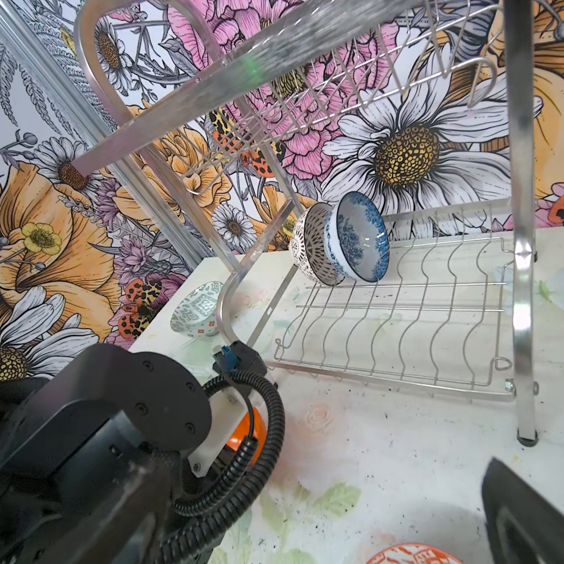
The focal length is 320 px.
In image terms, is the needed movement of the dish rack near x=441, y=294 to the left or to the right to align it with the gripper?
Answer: left
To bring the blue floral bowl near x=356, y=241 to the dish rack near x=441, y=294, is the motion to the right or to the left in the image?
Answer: right
